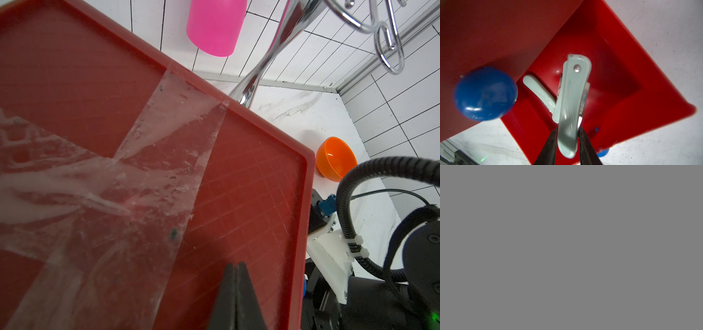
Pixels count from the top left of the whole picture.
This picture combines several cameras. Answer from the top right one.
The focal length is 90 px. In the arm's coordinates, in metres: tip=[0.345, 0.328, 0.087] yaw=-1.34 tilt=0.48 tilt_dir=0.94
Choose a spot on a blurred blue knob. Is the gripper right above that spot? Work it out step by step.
Blurred blue knob: pixel (485, 92)
Spot straight below the gripper: (568, 135)
Gap right in the image ≈ -0.030 m
Gap up in the image ≈ 0.050 m
Image right, in the arm's axes = (cos(yaw), sin(yaw)) = (cos(-1.34), sin(-1.34)) = (0.229, -0.973)
Image up, in the arm's axes = (-sin(yaw), cos(yaw)) = (0.973, 0.229)
Move = gap right × image right + gap up × image up = -0.030 × (0.229, -0.973) + 0.050 × (0.973, 0.229) = (0.042, 0.041) m
Goal = tip + move = (0.345, 0.328) + (0.042, 0.041) = (0.387, 0.369) m
Length of the move = √(0.042² + 0.041²) = 0.059 m
Lined up (within 0.02 m)? 0.059 ≥ 0.02, so no
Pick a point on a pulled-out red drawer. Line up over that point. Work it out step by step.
Pulled-out red drawer: pixel (624, 79)
Spot straight below the gripper: (568, 135)
Gap right in the image ≈ 0.062 m
Gap up in the image ≈ 0.051 m
Image right, in the arm's axes = (cos(yaw), sin(yaw)) = (cos(-1.34), sin(-1.34)) = (0.229, -0.973)
Image up, in the arm's axes = (-sin(yaw), cos(yaw)) = (0.973, 0.229)
Move = gap right × image right + gap up × image up = 0.062 × (0.229, -0.973) + 0.051 × (0.973, 0.229) = (0.064, -0.049) m
Goal = tip + move = (0.345, 0.328) + (0.064, -0.049) = (0.409, 0.279) m
Length of the move = √(0.064² + (-0.049)²) = 0.081 m
Lined up before moving (within 0.02 m)? 0.081 ≥ 0.02, so no
